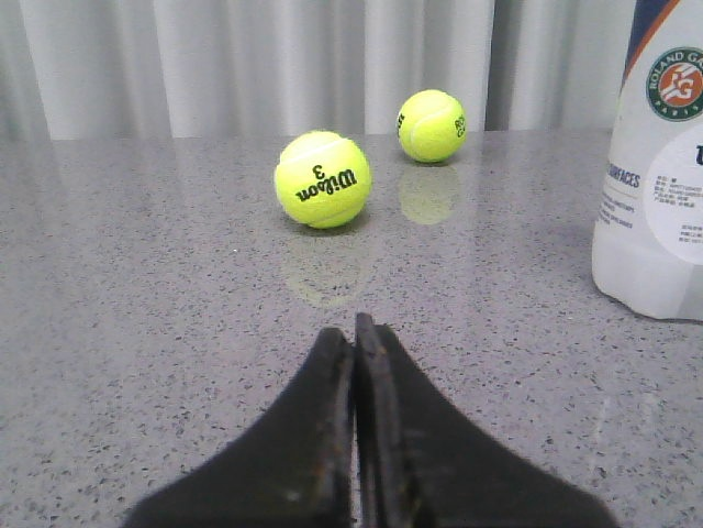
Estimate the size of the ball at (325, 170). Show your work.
Real span ≈ 6.7 cm
Edge pixels: (306, 225), (338, 134)
Apparent span = sqrt((338 - 306)^2 + (225 - 134)^2) = 96 px
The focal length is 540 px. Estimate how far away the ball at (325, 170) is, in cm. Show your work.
Depth = focal length * real span / apparent span = 540 * 6.7 / 96 = 37.7 cm
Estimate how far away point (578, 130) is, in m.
0.621
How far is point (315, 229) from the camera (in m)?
0.395
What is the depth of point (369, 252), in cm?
35.6
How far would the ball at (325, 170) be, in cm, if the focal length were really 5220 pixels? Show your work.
Depth = focal length * real span / apparent span = 5220 * 6.7 / 96 = 364.3 cm
